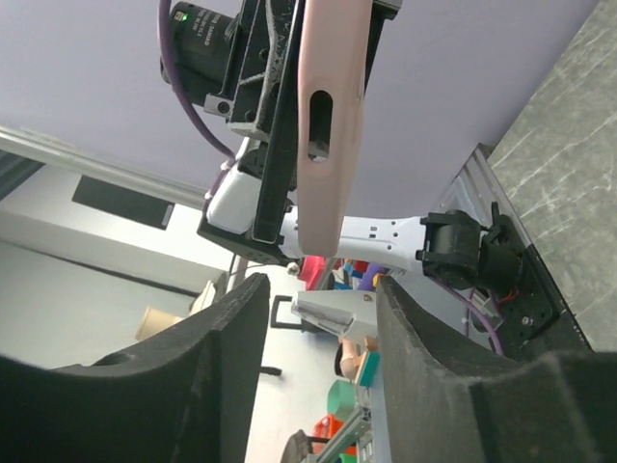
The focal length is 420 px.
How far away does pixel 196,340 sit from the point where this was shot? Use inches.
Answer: roughly 3.5in
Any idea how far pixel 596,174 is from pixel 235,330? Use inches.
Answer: roughly 20.9in
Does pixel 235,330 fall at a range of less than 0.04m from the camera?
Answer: no
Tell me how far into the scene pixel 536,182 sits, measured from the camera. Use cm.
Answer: roughly 57.7cm
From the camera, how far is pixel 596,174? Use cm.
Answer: roughly 47.8cm
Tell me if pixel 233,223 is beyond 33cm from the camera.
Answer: yes
